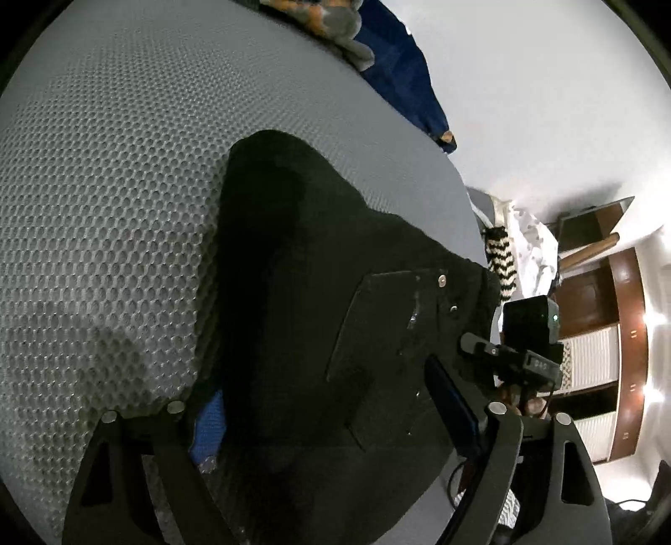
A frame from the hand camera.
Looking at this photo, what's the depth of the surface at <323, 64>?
Roughly 25.0 cm from the viewpoint.
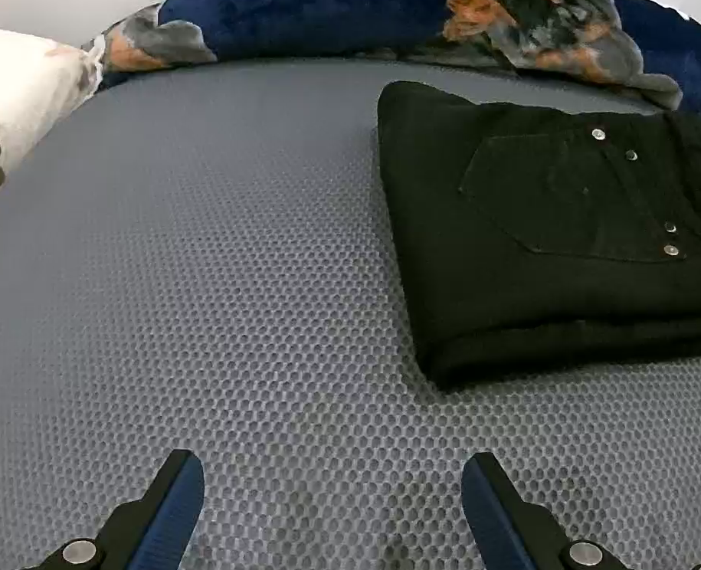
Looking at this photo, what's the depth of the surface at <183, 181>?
Roughly 32.9 cm from the viewpoint.
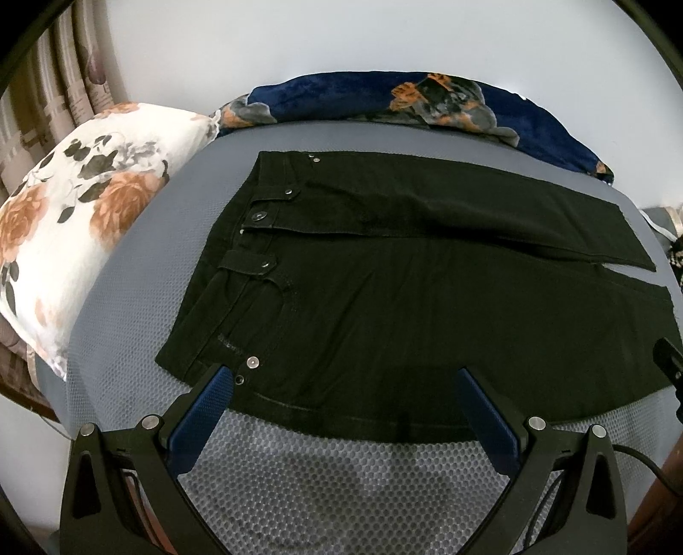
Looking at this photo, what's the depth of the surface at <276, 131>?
Roughly 46.6 cm from the viewpoint.
